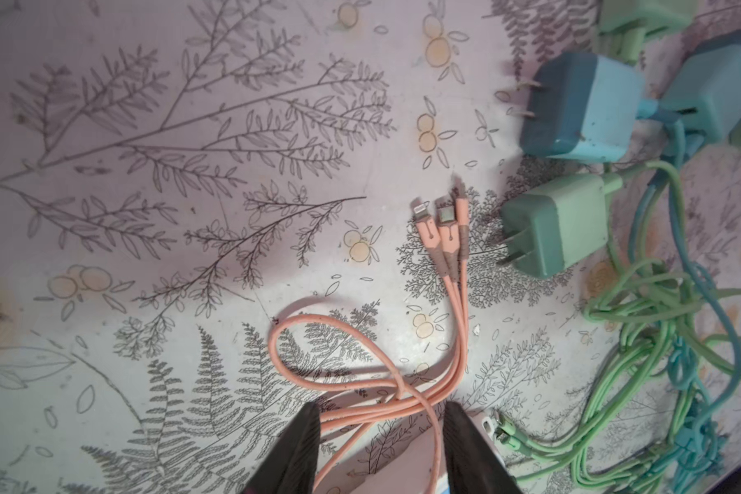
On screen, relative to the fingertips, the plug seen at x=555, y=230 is higher.
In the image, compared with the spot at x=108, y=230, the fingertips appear lower.
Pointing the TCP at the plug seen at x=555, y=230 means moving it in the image up.
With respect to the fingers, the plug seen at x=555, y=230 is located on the right.
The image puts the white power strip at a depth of 0.160 meters.
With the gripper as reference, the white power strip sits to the right.
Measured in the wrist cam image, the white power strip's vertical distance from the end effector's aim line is 0.090 meters down.
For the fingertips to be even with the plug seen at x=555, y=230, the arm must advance 0.069 meters.
